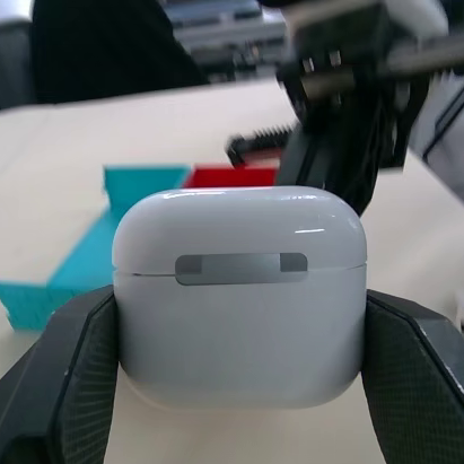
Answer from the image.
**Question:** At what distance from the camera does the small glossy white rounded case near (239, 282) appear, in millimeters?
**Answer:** approximately 87 millimeters

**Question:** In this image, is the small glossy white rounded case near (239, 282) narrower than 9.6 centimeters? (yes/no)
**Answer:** yes

